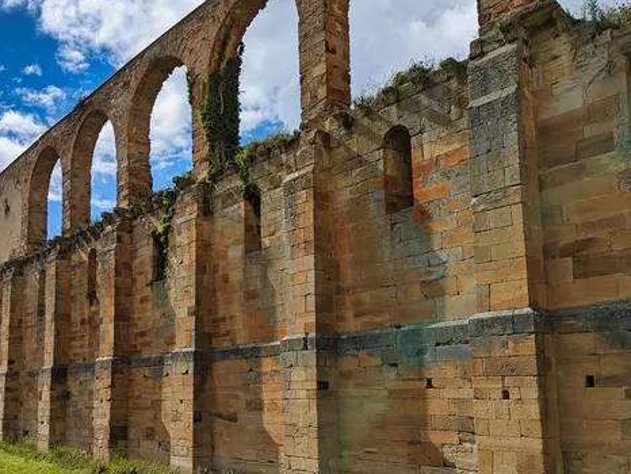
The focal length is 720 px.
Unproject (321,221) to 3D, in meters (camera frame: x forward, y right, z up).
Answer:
(11.48, 0.09, 0.25)

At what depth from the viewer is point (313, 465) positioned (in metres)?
10.8

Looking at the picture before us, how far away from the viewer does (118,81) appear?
1917cm

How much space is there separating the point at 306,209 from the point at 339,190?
62 centimetres

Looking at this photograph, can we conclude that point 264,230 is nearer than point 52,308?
Yes

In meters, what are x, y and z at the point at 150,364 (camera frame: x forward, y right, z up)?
(15.99, -3.66, -2.85)

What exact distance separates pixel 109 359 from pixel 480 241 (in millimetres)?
10594

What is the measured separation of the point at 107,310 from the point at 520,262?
11275 mm

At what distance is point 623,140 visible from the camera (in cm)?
825

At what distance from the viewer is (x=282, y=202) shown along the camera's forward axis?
12.9 metres

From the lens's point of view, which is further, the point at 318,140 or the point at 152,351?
the point at 152,351

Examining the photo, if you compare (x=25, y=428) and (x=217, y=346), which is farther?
(x=25, y=428)

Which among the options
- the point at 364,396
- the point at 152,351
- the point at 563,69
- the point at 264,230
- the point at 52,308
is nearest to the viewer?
the point at 563,69

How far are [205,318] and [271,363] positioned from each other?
6.92ft

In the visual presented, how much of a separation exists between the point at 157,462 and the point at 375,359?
702cm

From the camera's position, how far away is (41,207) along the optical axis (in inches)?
957

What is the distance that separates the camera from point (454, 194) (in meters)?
9.81

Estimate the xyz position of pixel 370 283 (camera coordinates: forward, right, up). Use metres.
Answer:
(10.92, 0.82, -0.70)

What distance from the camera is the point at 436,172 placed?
33.1ft

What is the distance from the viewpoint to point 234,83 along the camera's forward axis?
15.6 meters

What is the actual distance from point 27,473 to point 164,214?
624 centimetres

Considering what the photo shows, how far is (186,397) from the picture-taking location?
13.9 metres

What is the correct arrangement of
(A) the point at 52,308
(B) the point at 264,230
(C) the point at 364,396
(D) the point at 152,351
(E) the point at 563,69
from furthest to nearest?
(A) the point at 52,308
(D) the point at 152,351
(B) the point at 264,230
(C) the point at 364,396
(E) the point at 563,69
